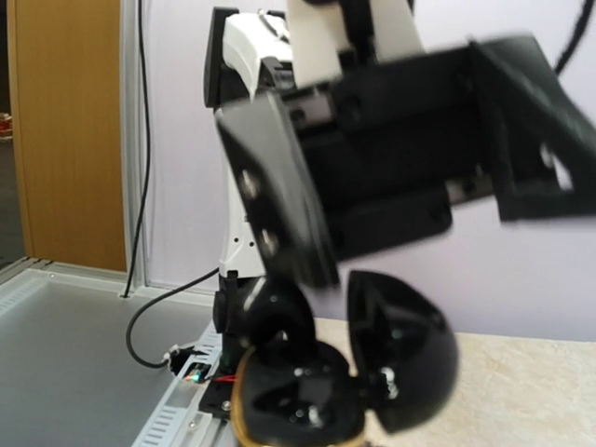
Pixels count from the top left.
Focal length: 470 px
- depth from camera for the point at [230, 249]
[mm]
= 531
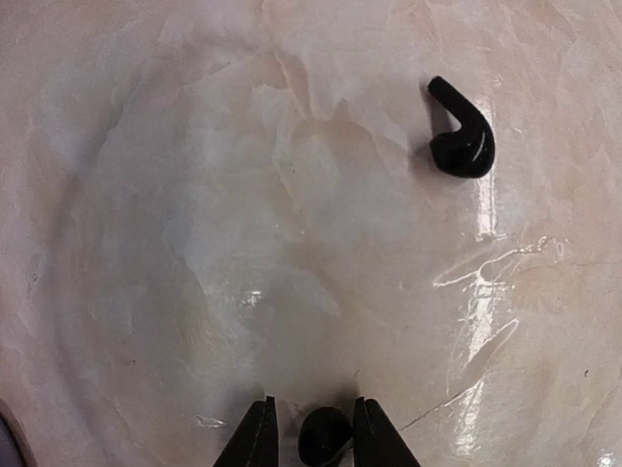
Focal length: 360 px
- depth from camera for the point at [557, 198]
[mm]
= 96
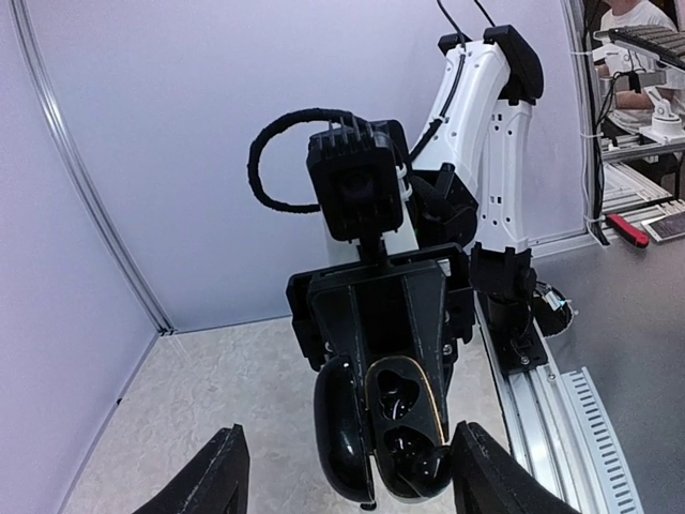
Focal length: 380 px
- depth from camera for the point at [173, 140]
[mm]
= 662
